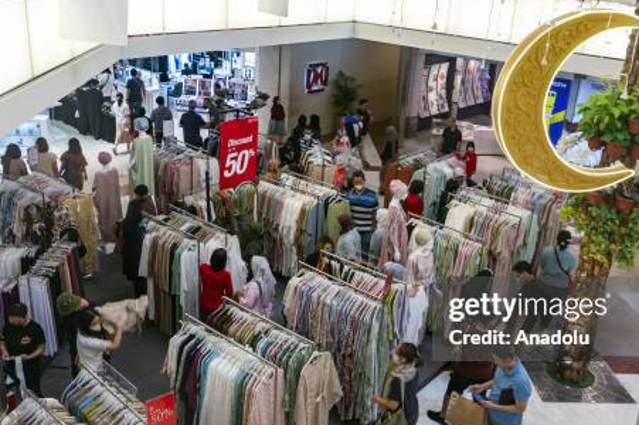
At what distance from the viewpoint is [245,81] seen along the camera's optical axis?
63.3 feet

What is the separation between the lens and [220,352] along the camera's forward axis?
5.56 meters

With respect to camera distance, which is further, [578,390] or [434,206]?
[434,206]

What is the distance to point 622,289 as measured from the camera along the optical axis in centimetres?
1032

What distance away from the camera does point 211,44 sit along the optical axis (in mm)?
11673

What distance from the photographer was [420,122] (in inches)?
771

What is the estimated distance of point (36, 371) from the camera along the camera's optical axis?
253 inches

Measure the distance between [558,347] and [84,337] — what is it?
5.54 m

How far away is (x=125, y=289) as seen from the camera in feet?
29.9

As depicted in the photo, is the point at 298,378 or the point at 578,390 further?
the point at 578,390

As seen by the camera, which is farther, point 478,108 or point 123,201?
point 478,108

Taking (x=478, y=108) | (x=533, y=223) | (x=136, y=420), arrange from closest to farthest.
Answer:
(x=136, y=420)
(x=533, y=223)
(x=478, y=108)

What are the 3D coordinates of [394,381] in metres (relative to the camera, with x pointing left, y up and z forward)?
(-0.64, -1.44, 5.55)

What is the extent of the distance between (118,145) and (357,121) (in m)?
5.81

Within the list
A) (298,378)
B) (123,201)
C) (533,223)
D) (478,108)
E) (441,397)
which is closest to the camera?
(298,378)

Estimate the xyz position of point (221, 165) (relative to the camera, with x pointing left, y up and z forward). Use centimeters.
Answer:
(107, 52, 733)

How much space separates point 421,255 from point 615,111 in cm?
256

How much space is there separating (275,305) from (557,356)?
146 inches

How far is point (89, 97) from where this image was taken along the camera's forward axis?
16398 mm

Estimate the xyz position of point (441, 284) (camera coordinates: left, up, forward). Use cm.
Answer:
(-155, -91, 829)

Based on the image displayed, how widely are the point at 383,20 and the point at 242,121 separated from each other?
765 centimetres

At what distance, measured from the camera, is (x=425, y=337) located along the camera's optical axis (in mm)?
8476

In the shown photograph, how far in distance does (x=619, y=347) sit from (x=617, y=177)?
4.10 m
